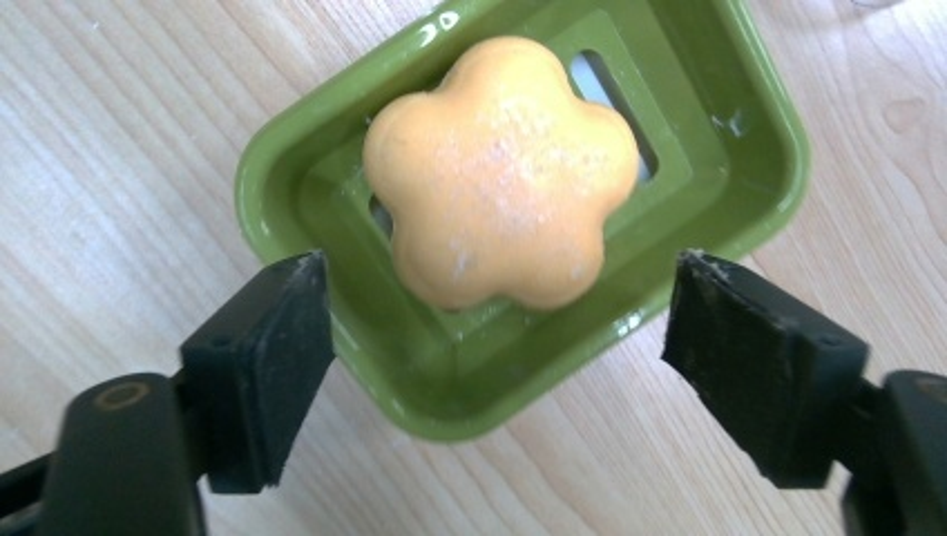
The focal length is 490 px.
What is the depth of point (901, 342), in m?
0.174
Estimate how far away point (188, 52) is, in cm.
13.3
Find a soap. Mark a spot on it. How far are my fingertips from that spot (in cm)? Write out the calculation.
Where the fingertips would meet: pixel (511, 296), depth: about 11.2 cm
Soap: pixel (503, 173), depth: about 8.4 cm
Ahead = object depth - fingertip depth = 8.4 - 11.2 = -2.8 cm
Right of the fingertips: about -0.3 cm
Down from the fingertips: about -2.3 cm
Distance = sqrt(ahead^2 + right^2 + down^2) = sqrt((-2.8)^2 + (-0.3)^2 + (-2.3)^2) = 3.6 cm
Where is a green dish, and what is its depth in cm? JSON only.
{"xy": [715, 101], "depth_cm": 12.1}
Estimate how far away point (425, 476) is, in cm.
16.1
